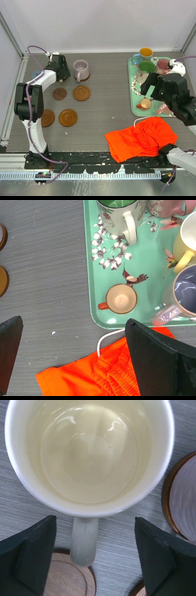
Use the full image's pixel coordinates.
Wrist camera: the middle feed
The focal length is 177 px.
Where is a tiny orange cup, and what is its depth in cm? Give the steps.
Position in the image: (121, 299)
Opposite edges: (106, 295), (136, 302)
Size in pixels = sqrt((136 - 106)^2 + (302 - 295)^2) = 31 px
Real size ≈ 6.4 cm
Depth = focal length * real size / size in pixels = 177 * 6.4 / 31 = 36.5 cm
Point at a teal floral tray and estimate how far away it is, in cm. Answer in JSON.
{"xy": [154, 263], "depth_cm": 41.2}
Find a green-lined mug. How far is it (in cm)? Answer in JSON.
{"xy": [120, 216], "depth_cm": 36.0}
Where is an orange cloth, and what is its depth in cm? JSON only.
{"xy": [97, 375], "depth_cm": 37.2}
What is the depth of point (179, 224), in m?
0.407
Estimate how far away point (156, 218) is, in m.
0.424
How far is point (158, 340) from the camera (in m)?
0.095
